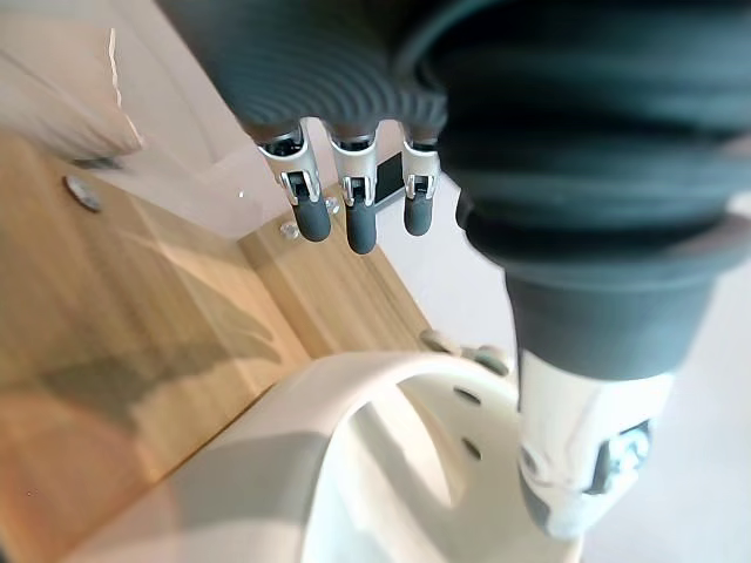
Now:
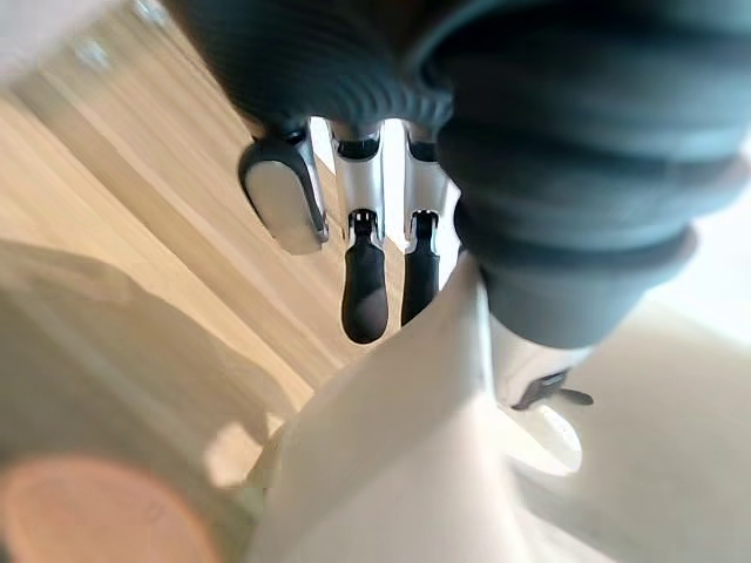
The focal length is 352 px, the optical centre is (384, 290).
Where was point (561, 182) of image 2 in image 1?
on the gripper
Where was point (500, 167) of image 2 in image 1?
on the gripper
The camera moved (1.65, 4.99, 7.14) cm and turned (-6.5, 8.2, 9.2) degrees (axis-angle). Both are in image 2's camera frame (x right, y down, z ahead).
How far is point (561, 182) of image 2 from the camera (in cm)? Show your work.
In image 1: it moves with the camera, so can't triangulate
Depth by eye ≈ 4.9 cm
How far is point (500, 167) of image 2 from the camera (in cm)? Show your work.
In image 1: it moves with the camera, so can't triangulate
Depth by eye ≈ 5.1 cm
